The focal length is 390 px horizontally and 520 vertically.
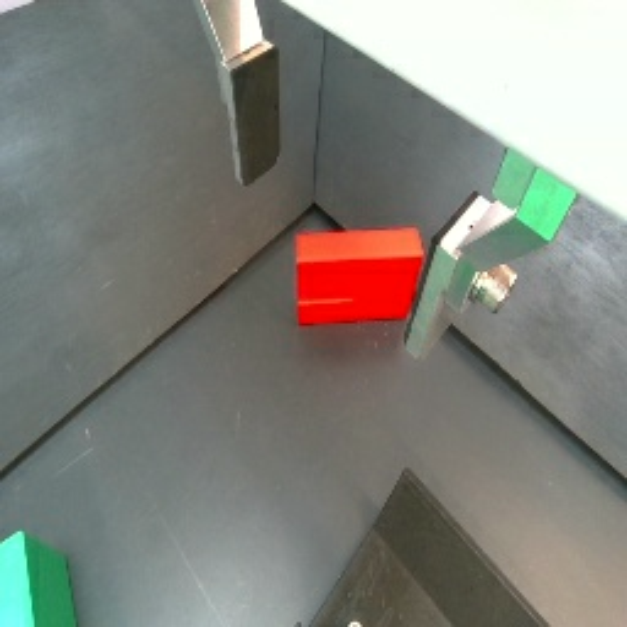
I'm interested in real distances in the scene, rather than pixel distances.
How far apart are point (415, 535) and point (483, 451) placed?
8.6cm

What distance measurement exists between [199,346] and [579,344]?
0.304 metres

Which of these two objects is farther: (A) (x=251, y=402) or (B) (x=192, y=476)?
(A) (x=251, y=402)

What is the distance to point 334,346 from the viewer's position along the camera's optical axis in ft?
1.105

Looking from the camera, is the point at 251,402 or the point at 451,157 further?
the point at 451,157

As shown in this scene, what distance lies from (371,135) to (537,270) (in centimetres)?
17.7

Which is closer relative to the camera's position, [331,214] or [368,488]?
[368,488]

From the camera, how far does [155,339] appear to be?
12.93 inches

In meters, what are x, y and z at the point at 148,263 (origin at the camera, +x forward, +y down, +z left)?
(0.323, -0.033, 0.133)

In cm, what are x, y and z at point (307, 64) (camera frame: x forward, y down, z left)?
(39.7, -19.6, -0.1)

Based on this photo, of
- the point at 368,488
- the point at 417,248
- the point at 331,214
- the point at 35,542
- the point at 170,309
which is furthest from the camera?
the point at 331,214

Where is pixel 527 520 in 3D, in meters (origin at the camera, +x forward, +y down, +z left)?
(0.269, 0.109, -0.157)

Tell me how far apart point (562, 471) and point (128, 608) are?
314 mm

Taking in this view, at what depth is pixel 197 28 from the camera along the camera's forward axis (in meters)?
0.336

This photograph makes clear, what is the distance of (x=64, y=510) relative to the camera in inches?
10.64

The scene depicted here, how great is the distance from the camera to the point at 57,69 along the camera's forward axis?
28.4cm

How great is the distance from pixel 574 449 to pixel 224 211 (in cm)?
32.7

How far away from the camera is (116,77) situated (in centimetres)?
30.5

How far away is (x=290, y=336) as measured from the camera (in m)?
0.341

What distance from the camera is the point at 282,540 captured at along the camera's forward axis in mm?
263

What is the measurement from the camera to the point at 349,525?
26.8 centimetres

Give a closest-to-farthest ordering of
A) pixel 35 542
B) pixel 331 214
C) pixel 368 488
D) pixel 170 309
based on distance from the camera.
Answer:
pixel 35 542 → pixel 368 488 → pixel 170 309 → pixel 331 214

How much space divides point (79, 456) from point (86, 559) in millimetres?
59
